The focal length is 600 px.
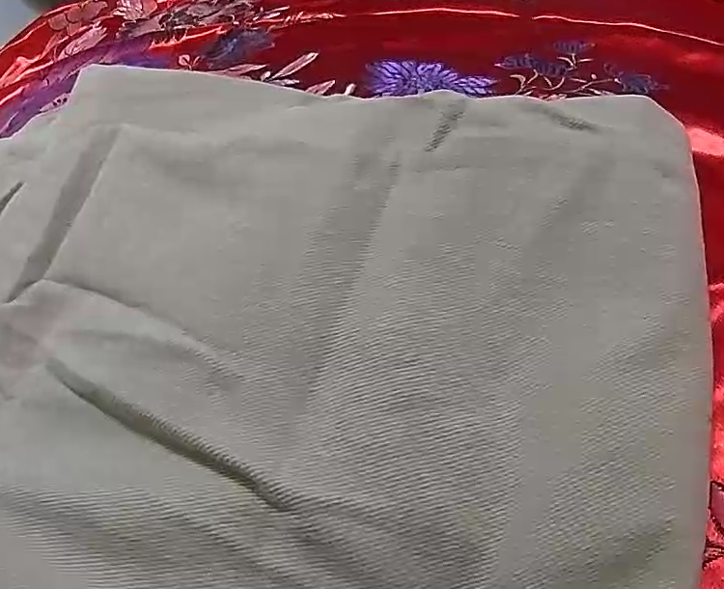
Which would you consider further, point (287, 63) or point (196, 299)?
point (287, 63)

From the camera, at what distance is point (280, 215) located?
6.93 inches

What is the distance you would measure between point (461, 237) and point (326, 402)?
58mm

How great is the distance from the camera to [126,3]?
59.0 cm

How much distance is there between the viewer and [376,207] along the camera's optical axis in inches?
6.72

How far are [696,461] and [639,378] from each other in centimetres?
2.2

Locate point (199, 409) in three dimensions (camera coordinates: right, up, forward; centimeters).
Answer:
(-3.9, -2.7, 13.8)

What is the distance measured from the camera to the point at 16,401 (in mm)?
159

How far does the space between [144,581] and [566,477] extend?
3.65 inches

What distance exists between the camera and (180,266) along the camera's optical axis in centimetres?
17.3

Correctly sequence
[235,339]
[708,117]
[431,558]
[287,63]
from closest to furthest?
1. [431,558]
2. [235,339]
3. [708,117]
4. [287,63]

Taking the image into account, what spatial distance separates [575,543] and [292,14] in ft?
1.349

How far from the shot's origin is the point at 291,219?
6.84 inches

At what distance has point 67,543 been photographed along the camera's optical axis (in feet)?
0.397

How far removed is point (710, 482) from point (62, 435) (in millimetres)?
164

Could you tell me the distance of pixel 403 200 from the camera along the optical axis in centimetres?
17.1

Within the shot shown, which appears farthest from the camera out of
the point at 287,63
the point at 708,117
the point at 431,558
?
the point at 287,63

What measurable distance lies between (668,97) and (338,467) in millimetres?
230

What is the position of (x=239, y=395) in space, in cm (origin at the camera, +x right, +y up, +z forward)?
(-2.9, -2.3, 14.0)

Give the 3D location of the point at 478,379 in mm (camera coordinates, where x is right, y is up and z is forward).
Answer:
(26, -18, 133)

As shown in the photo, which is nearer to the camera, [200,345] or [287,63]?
[200,345]

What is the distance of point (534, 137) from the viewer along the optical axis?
17.8 centimetres
